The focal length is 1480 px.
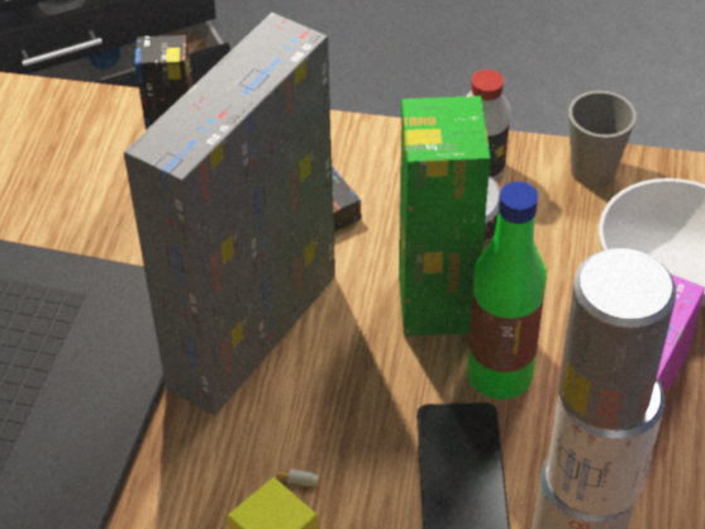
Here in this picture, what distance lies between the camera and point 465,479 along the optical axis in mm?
1248

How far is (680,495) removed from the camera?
4.082 ft

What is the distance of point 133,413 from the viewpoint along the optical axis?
50.86 inches

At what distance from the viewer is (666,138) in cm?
285.1

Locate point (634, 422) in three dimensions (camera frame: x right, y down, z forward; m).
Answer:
(0.195, 0.109, 1.021)

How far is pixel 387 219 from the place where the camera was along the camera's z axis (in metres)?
1.454

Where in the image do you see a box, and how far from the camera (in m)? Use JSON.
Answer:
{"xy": [441, 211], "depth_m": 1.232}

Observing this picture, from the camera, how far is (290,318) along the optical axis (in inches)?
53.33

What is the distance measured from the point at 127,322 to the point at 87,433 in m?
0.124

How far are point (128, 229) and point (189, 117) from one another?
350mm

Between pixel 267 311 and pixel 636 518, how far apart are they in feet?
1.186

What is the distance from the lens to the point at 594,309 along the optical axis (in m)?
0.939

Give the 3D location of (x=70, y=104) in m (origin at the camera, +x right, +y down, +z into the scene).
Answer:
(-0.298, -0.169, 1.567)

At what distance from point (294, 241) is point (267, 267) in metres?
0.040

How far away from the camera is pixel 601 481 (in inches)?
41.95

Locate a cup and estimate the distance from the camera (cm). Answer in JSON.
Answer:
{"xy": [592, 149], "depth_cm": 143.1}

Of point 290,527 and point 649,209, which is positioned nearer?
point 290,527

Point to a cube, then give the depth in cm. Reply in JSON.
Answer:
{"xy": [274, 524], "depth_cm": 117.3}
